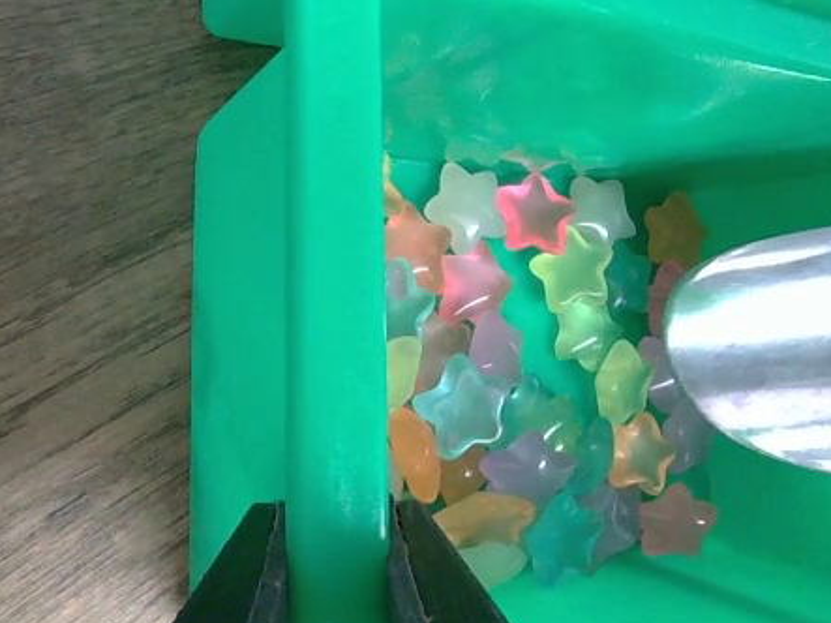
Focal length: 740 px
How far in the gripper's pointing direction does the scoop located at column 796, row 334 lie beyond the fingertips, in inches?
2.3 inches
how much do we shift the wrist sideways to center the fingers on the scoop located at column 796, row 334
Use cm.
Right: 9.4 centimeters
